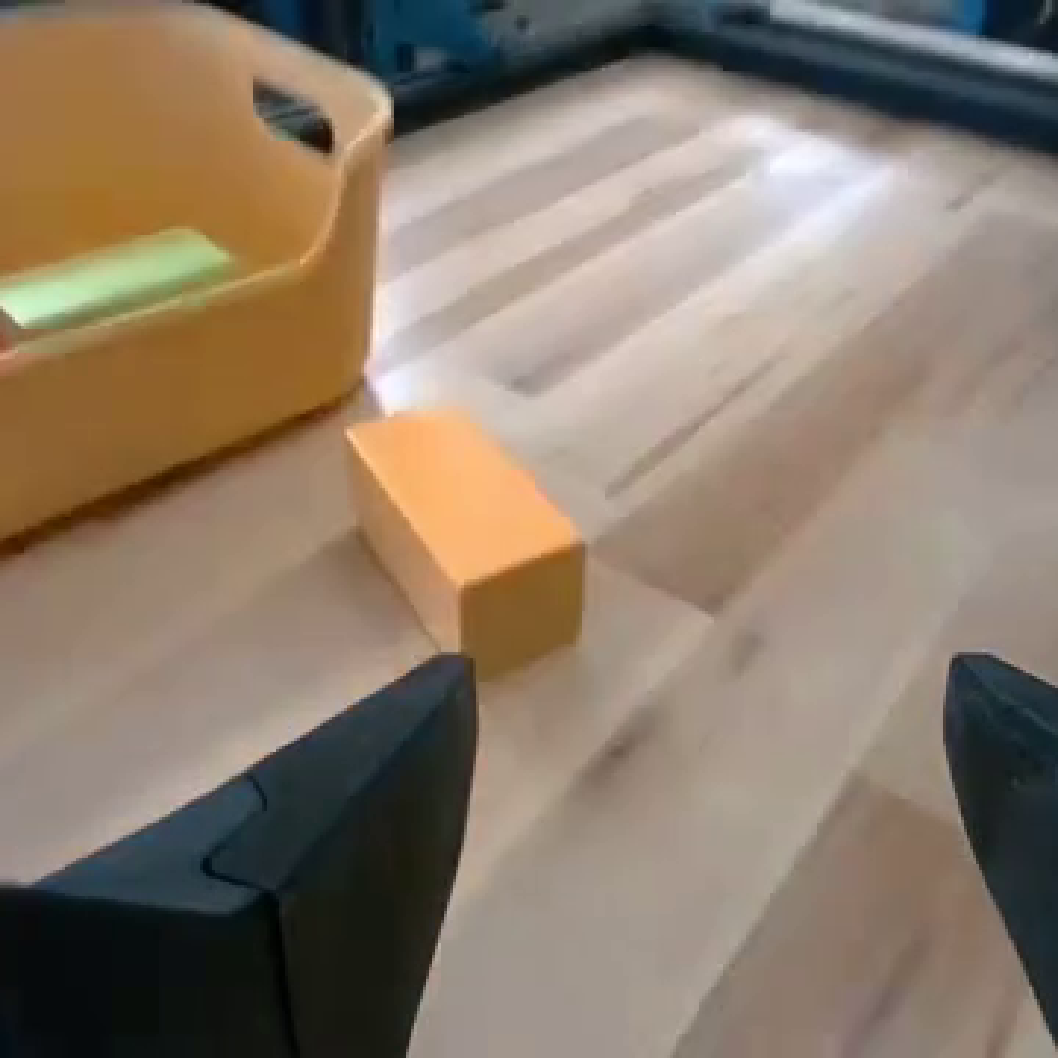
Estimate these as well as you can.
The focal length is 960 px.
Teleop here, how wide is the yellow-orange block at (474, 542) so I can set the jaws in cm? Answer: 3.9
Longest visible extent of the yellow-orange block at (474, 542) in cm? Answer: 6.5
